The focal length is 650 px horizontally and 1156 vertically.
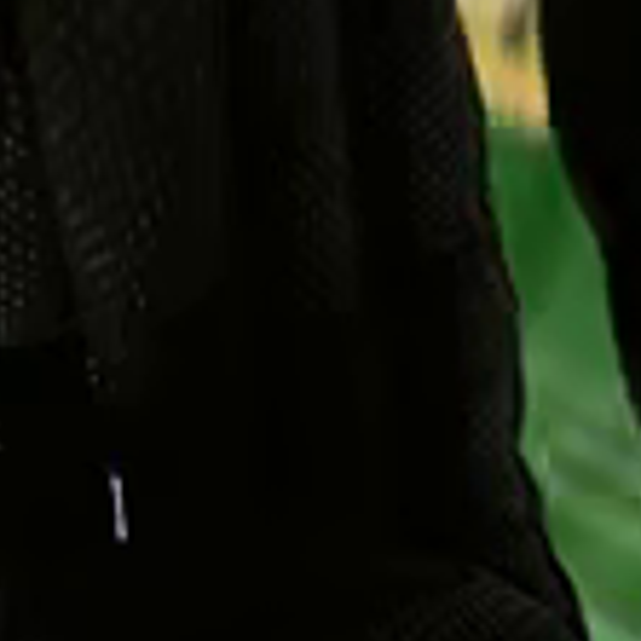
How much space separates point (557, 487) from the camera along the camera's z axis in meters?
1.366

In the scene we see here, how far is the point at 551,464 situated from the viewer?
136.9cm

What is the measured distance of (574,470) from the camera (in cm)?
135.0

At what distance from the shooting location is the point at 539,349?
1.373 metres

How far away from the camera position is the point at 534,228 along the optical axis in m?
1.369

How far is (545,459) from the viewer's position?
137.5 cm
